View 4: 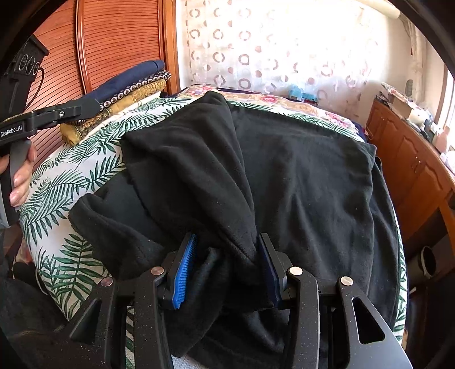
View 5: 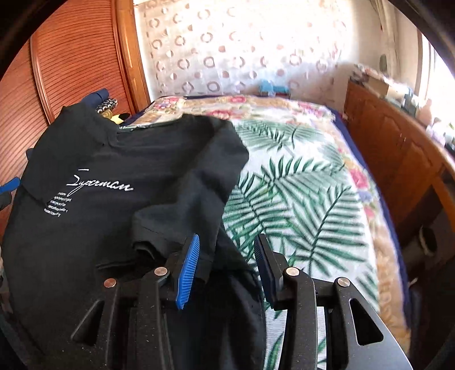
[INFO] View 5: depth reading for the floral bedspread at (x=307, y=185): 17 centimetres
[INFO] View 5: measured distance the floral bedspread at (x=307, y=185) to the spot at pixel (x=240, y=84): 188 centimetres
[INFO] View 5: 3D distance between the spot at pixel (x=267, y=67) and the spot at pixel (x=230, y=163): 183 centimetres
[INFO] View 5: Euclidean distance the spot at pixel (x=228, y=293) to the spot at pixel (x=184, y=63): 214 centimetres
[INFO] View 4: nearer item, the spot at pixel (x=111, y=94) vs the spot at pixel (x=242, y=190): the spot at pixel (x=242, y=190)
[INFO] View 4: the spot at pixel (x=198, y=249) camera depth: 11 centimetres
